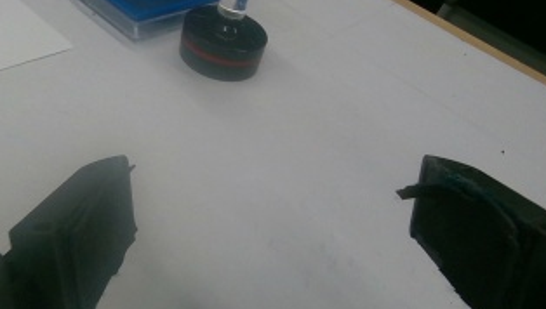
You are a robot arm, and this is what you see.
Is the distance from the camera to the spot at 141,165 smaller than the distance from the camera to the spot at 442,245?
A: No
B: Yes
A
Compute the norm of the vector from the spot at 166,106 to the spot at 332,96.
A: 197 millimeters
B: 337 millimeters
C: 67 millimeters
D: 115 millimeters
D
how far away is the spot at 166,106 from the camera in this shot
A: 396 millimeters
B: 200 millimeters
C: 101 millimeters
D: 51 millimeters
B
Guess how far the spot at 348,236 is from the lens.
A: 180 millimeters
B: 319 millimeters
A
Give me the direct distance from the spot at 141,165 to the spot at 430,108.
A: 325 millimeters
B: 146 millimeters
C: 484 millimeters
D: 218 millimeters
D
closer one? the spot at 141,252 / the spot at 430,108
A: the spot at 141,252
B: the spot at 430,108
A
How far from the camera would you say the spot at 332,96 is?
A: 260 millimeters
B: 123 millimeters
A
